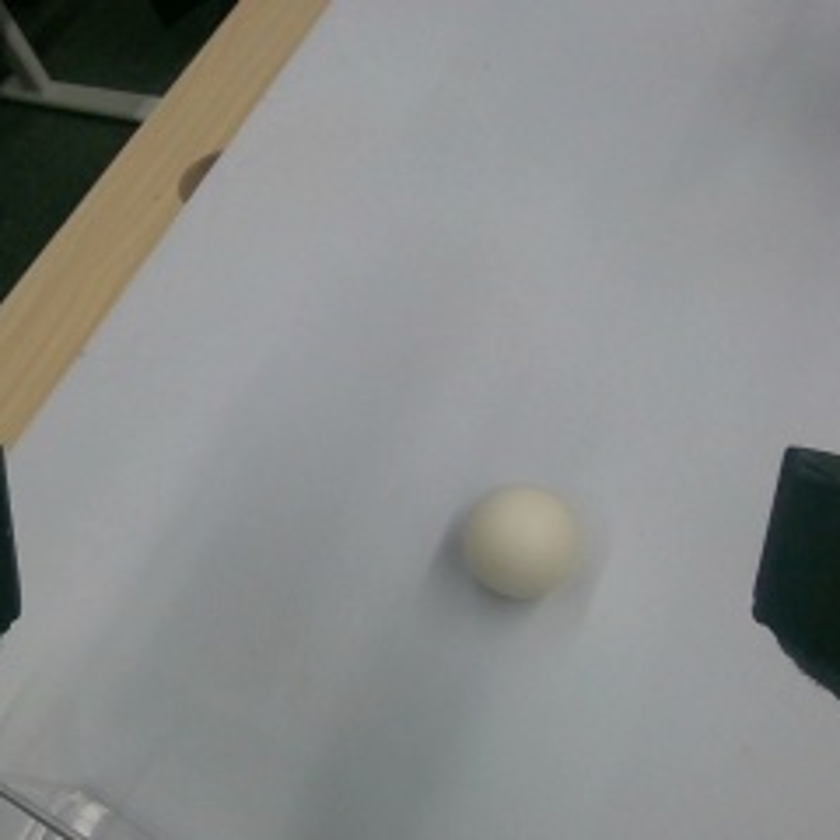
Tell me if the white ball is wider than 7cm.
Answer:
Nope
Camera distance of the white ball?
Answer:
25.6cm
